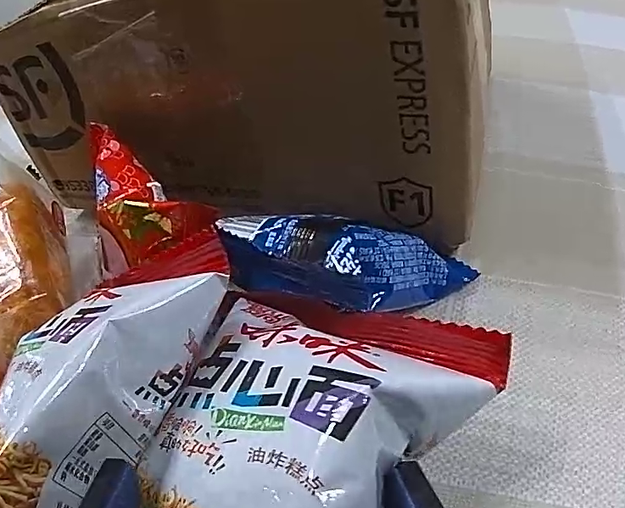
Q: How far is the blue pack located at column 339, row 259 from me, looking through this camera? Roughly is fine.
A: 6in
Q: Roughly how far is the point at column 50, row 116 from the blue pack located at column 339, row 259 in the actual scene? Roughly is fine.
A: 6in
Q: is the point at column 527, row 320 behind the point at column 156, row 276 depth-wise
Reply YES or NO.
A: YES
